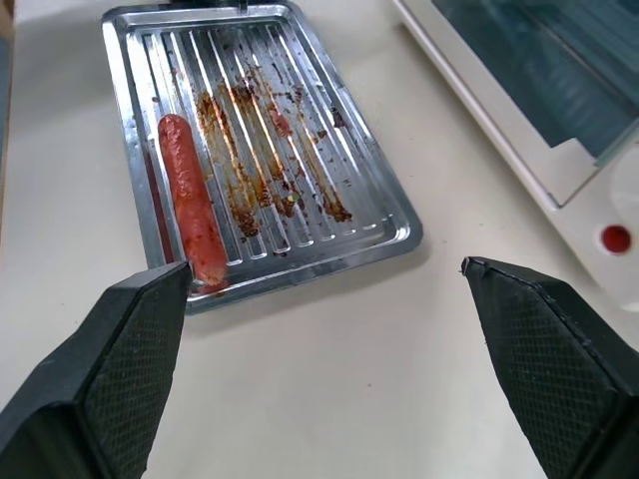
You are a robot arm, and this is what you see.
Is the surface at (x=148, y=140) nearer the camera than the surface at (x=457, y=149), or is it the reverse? the surface at (x=148, y=140)
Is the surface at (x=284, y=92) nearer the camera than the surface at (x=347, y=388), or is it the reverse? the surface at (x=347, y=388)
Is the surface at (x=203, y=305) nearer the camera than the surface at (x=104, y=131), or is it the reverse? the surface at (x=203, y=305)
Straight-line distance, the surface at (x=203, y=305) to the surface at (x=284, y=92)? 166 mm
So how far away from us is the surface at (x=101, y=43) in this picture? 280 mm
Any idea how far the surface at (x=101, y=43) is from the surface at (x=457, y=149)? 268 mm
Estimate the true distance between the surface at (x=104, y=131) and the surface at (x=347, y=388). 213 mm
